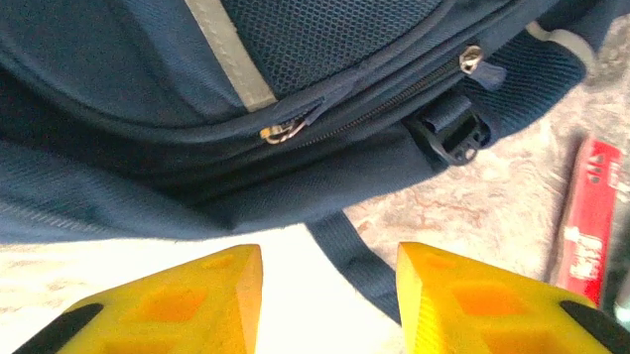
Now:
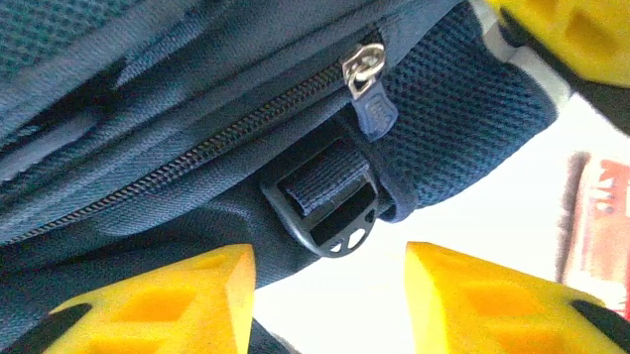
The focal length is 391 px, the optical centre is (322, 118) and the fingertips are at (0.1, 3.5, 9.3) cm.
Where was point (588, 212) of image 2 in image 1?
[582, 180]
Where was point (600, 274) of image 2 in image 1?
[585, 230]
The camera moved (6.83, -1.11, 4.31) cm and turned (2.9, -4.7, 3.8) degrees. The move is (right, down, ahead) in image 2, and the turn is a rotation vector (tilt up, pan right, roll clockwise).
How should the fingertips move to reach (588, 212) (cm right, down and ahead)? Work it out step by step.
Same point in image 1: (582, 180)
Lens distortion: small
Corrected for the turn = (582, 180) rotated by (-2.9, 4.7, -3.8) degrees = (638, 185)
Disparity in x = 638 - 588 = 50 px
Pixels from centre = 638 - 322 = 316 px
Depth = (focal length * move right - pixels from centre * move ahead) / disparity = (391 * 6.83 - 316 * 4.31) / 50 = (2670.53 - 1361.96) / 50 = 1308.57 / 50 = 26.2 cm
Right of the camera ≈ 18.1 cm
Down from the camera ≈ 6.4 cm
Offset = (right, down, depth) - fingertips = (18.1, 6.4, 26.2) - (0.1, 3.5, 9.3) = (18.0, 2.9, 16.9) cm
Between the fingers? no
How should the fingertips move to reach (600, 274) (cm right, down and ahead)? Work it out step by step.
Same point in image 1: (585, 230)
Lens distortion: small
Corrected for the turn = (585, 230) rotated by (-2.9, 4.7, -3.8) degrees = (647, 239)
Disparity in x = 647 - 600 = 47 px
Pixels from centre = 647 - 322 = 325 px
Depth = (focal length * move right - pixels from centre * move ahead) / disparity = (391 * 6.83 - 325 * 4.31) / 47 = (2670.53 - 1400.75) / 47 = 1269.78 / 47 = 27.0 cm
Right of the camera ≈ 19.5 cm
Down from the camera ≈ 10.9 cm
Offset = (right, down, depth) - fingertips = (19.5, 10.9, 27.0) - (0.1, 3.5, 9.3) = (19.4, 7.4, 17.7) cm
Between the fingers? no
